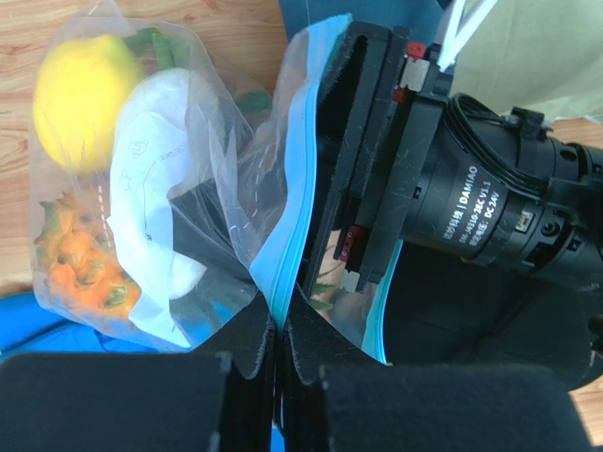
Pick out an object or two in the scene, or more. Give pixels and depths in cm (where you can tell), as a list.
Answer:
- orange pineapple [78, 268]
- yellow lemon [82, 89]: 22.1 cm
- cream-white vegetable [149, 179]

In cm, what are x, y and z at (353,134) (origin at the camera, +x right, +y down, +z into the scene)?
(1.6, -2.9, 13.0)

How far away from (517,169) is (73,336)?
319mm

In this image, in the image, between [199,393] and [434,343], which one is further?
[434,343]

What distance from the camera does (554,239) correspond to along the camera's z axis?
0.493 ft

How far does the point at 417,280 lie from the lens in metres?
0.301

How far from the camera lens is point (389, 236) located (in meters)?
0.148

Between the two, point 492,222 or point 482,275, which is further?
point 482,275

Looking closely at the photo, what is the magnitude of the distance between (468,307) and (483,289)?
17 mm

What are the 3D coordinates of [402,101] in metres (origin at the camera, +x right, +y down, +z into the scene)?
(0.034, -0.043, 0.141)

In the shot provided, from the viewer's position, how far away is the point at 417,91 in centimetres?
13.6

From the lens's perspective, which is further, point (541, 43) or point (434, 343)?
point (434, 343)

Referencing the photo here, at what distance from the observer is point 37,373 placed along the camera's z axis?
3.2 centimetres

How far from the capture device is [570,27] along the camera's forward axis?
217 millimetres

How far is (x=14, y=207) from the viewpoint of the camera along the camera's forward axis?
0.997 feet

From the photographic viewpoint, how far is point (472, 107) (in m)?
0.163

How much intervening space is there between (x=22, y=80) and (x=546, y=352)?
1.355 feet

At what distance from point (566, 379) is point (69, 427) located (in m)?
0.336
